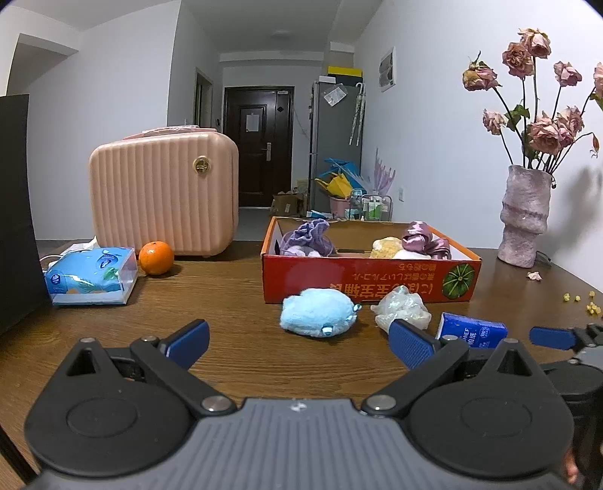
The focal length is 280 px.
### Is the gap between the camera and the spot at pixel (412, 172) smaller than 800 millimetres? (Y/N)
N

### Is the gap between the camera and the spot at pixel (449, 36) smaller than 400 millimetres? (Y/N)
N

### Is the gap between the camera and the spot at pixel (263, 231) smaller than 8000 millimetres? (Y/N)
Y

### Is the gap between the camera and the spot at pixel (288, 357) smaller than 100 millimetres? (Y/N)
N

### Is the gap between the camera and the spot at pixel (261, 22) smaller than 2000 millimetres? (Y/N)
N

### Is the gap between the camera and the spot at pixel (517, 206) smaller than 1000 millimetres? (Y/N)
Y

